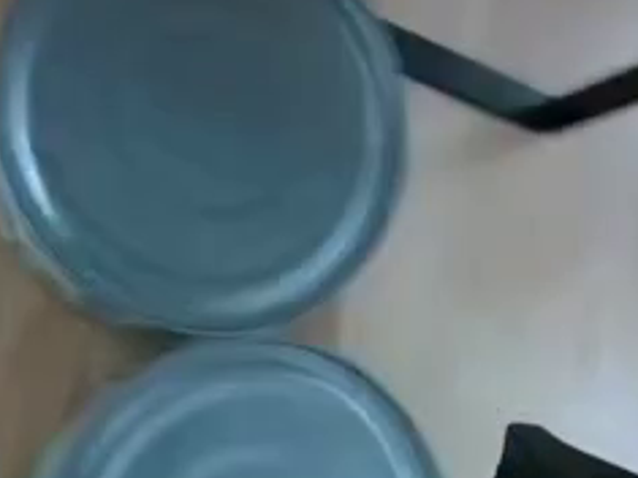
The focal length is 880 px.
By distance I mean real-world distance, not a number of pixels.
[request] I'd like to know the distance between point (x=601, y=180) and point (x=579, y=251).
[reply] approx. 0.024 metres
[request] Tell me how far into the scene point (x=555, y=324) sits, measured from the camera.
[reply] approx. 0.265 metres
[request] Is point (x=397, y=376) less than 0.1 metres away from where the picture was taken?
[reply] nope
